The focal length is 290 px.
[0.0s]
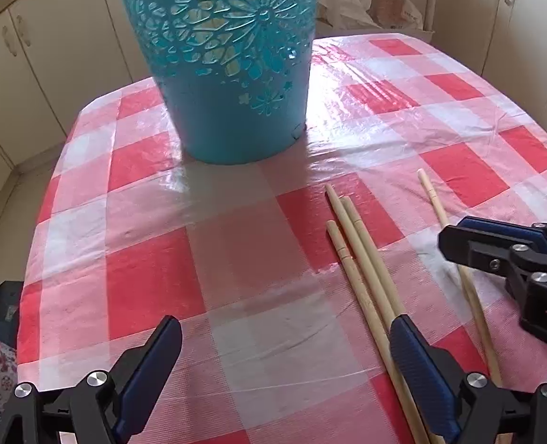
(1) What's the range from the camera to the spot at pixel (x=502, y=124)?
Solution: About 21.6cm.
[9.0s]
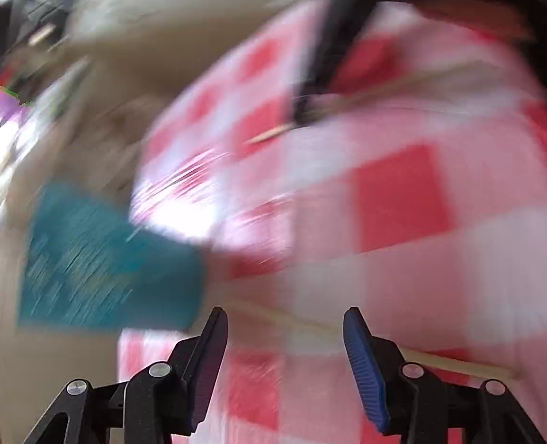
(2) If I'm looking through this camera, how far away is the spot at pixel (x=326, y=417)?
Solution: About 14.1cm.
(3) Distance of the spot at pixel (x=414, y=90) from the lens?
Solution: About 16.2cm.
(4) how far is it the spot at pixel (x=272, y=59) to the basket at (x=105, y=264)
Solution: About 26.9cm.
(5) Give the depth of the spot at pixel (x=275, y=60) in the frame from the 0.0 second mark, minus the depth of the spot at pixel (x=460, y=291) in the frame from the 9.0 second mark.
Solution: 2.8cm.
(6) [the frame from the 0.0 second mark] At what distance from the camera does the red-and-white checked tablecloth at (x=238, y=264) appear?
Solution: About 15.0cm.
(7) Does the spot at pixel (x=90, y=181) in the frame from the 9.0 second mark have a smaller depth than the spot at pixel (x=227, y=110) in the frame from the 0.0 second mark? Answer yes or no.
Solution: No.
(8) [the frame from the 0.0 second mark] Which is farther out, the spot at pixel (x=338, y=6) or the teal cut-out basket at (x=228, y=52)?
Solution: The spot at pixel (x=338, y=6).
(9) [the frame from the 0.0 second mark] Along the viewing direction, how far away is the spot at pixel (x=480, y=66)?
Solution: About 67.0cm.
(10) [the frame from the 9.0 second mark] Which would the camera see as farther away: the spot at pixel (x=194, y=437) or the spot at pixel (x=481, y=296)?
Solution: The spot at pixel (x=194, y=437).
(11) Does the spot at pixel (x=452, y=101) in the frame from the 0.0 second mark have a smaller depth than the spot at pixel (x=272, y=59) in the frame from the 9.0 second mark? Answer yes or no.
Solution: Yes.
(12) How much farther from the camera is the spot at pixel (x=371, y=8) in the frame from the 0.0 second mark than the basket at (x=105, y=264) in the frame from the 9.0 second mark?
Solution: 56.0cm.
